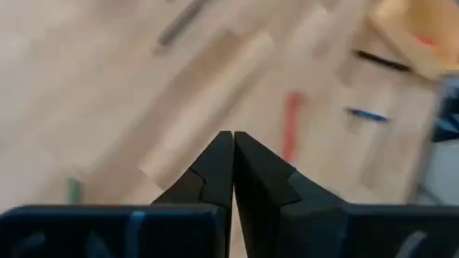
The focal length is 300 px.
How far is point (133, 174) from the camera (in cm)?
32.3
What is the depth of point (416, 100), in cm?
56.8
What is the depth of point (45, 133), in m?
0.300
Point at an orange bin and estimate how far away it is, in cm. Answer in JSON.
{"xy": [419, 17], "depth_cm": 61.0}
